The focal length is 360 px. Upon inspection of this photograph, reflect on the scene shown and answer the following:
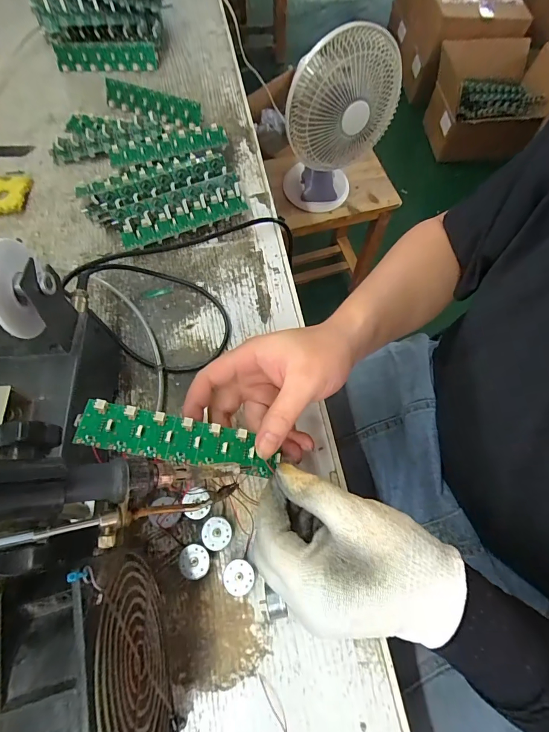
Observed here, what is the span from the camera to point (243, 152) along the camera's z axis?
441mm

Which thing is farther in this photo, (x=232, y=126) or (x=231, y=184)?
(x=232, y=126)

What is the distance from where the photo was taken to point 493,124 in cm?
122.8

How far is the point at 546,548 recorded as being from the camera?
1.014 ft

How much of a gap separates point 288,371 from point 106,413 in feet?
0.424

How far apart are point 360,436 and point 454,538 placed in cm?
13.7

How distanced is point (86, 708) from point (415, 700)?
0.926 ft

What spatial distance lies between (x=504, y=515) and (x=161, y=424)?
1.096 ft

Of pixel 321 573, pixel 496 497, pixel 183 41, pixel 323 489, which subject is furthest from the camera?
pixel 183 41

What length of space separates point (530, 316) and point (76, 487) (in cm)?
32.5

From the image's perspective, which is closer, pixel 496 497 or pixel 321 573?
pixel 321 573

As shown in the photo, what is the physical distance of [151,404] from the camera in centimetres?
32.9

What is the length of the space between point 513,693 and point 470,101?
1.624 m

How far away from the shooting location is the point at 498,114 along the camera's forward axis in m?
1.269

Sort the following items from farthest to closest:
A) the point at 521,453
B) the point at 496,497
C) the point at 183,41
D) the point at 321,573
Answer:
the point at 183,41 → the point at 496,497 → the point at 521,453 → the point at 321,573

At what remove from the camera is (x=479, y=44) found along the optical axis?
3.998 feet

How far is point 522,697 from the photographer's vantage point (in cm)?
20.7

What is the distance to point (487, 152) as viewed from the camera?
1.267 metres

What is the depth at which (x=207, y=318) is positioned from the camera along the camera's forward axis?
36.1cm

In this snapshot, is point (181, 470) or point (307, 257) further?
point (307, 257)

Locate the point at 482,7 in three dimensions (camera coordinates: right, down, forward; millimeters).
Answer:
(697, -1199, 1207)

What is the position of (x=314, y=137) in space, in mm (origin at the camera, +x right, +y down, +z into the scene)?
(68, -391, 616)

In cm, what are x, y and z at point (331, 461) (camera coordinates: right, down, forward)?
(4.9, 8.2, 30.9)
